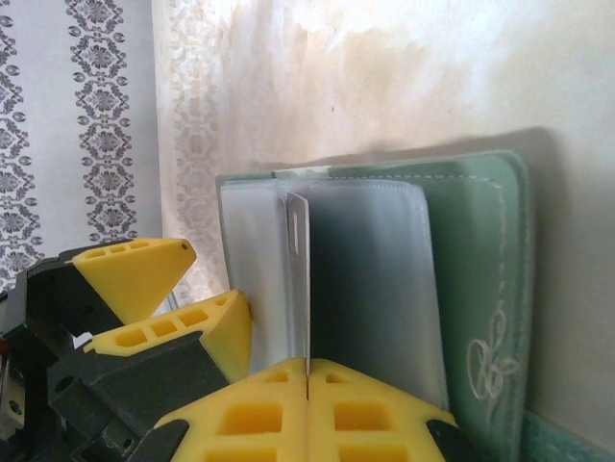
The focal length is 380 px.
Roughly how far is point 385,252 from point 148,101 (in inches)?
23.51

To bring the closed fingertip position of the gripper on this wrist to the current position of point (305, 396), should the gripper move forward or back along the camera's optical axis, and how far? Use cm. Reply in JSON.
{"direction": "back", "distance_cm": 2.2}

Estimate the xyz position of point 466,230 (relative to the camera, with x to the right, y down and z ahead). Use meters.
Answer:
(0.028, -0.001, 0.066)

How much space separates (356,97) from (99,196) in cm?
58.9

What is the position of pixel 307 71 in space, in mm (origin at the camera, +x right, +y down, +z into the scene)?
(0, -53, 122)

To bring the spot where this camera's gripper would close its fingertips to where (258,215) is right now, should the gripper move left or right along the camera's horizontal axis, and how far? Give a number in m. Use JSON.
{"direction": "left", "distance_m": 0.020}

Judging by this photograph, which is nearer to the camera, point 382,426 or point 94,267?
point 382,426

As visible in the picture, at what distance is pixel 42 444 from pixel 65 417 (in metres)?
0.03

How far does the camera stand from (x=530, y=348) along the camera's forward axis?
6.1cm

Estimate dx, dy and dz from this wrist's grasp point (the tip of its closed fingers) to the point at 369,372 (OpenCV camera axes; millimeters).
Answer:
(15, 0, 4)

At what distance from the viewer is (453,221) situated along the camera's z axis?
0.07 metres

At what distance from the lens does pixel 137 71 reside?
0.56 metres

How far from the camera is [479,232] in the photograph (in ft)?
0.21

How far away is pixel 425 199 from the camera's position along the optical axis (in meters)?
0.07

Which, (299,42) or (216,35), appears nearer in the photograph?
(299,42)

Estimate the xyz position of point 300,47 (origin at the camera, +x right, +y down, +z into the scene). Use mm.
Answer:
(-2, -62, 125)

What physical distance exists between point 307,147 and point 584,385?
9.7 cm

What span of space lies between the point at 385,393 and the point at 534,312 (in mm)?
30

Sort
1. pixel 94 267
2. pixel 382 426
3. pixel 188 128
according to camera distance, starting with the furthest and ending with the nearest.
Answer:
pixel 188 128
pixel 94 267
pixel 382 426

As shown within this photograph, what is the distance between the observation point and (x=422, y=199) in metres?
0.07

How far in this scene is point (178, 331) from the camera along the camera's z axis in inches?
5.38

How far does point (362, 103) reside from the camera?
0.10 metres

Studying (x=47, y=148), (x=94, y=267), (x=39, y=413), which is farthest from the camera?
(x=47, y=148)

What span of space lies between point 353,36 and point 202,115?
19.5 cm

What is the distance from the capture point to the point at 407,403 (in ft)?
0.22

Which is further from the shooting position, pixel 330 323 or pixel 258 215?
pixel 258 215

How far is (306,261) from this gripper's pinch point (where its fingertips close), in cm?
2.9
